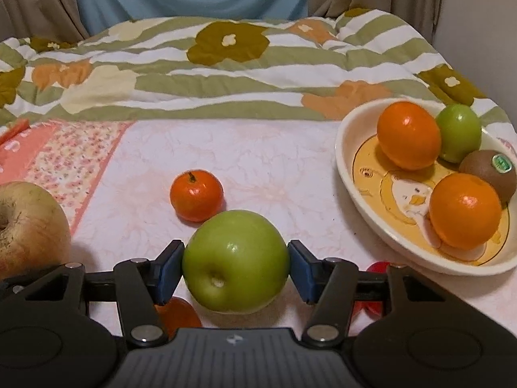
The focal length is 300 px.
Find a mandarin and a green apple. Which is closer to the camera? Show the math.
Mandarin: pixel (408, 133), depth: about 20.9 cm
Green apple: pixel (237, 258), depth: about 11.5 cm
Depths: 11.5 < 20.9
Closer to the camera: green apple
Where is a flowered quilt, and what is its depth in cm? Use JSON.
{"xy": [312, 68], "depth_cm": 71.9}
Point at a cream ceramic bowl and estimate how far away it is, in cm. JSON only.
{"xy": [357, 128], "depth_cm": 25.1}
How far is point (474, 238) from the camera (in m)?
0.149
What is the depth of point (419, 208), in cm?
20.3
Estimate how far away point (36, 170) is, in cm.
28.0
